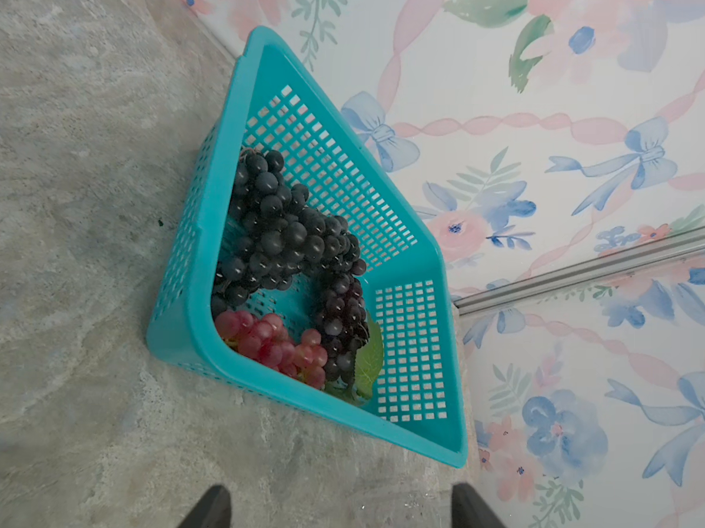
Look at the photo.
Q1. what sideways move puts the gripper in line with the teal basket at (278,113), in cm?
A1. 5.7 cm to the left or so.

Q2. Compute the up-down displacement of the teal basket from the gripper's pointing axis in the tool frame. Give it in cm.
A2. Shift 5.1 cm up to line up.

Q3. How far must the end effector move forward until its tips are level with the teal basket, in cm?
A3. About 31.0 cm, forward only.

